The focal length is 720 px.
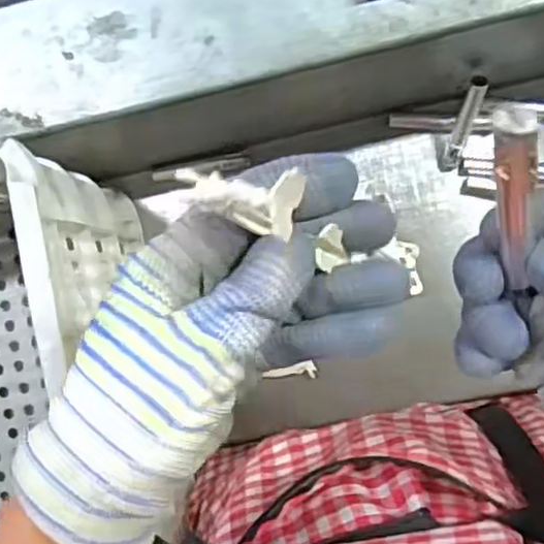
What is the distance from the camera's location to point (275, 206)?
0.205 metres

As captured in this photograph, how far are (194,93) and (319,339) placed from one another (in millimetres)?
267

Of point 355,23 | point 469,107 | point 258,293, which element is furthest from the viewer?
point 469,107

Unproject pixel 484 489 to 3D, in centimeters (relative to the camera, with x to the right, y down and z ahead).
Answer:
(11.9, 12.4, 40.6)

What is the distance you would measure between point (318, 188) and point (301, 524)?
0.779 feet

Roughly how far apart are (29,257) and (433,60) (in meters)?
0.383

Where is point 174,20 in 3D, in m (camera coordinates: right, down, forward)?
(-0.064, -0.164, 0.475)

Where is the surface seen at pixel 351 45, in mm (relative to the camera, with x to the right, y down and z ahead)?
(50, -143, 471)

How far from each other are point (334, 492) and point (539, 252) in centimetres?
20.3

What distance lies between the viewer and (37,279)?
15.21 inches

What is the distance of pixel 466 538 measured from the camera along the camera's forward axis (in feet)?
1.147

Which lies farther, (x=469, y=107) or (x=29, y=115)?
(x=469, y=107)

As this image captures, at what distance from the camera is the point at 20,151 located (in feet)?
1.304

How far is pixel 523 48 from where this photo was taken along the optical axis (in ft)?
2.035

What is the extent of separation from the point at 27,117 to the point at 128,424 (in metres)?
0.319

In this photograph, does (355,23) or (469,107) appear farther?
(469,107)

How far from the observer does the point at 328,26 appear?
1.541ft

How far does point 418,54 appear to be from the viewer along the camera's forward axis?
608mm

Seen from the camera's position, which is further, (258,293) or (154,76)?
(154,76)

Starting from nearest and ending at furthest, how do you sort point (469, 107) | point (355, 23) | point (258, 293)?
point (258, 293), point (355, 23), point (469, 107)

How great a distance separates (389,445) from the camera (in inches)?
17.39

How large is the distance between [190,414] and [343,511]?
210mm

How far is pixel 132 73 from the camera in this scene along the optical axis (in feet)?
1.579
